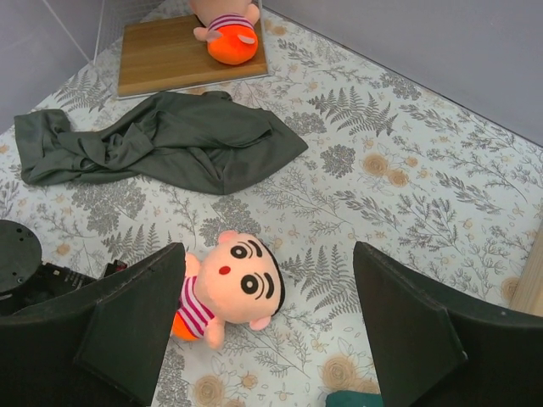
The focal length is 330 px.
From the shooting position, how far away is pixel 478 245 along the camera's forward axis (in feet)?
1.554

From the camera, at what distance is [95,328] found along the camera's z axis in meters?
0.075

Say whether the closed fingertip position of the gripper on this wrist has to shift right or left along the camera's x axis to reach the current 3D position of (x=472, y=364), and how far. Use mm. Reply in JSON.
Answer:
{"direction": "right", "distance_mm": 39}

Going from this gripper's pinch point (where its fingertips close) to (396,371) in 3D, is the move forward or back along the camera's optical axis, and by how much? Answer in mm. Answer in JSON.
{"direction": "back", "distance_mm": 50}

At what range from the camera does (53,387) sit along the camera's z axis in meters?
0.064

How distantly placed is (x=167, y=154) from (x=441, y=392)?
548mm

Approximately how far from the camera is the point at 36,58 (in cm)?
63.9

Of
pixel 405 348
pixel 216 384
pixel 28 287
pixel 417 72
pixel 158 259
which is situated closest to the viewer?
pixel 405 348

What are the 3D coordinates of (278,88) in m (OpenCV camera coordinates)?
(0.013, -0.219, 0.614)

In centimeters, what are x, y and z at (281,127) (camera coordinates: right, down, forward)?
(1.6, -13.7, 57.4)

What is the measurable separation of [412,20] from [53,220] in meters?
0.671

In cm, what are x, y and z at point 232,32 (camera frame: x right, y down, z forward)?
(-6.8, -29.8, 56.5)

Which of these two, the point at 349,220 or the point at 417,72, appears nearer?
the point at 349,220

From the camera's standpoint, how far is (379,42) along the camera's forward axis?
59.9 cm

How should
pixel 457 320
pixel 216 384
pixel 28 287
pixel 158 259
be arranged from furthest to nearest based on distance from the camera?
pixel 216 384
pixel 28 287
pixel 158 259
pixel 457 320

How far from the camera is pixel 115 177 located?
1.836 ft

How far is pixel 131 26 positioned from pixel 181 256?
0.733 metres

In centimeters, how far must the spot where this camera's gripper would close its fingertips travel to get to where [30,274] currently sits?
21.0

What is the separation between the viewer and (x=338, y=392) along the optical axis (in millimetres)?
390

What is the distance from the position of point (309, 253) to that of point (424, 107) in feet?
1.075

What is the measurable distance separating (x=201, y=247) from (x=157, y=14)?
0.549 metres

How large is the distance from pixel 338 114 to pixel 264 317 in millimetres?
364

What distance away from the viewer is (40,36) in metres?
0.623

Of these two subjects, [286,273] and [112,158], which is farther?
[112,158]

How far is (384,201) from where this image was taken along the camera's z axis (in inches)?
20.14

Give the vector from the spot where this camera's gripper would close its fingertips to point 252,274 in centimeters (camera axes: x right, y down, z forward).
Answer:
(-2.2, 6.0, 24.6)
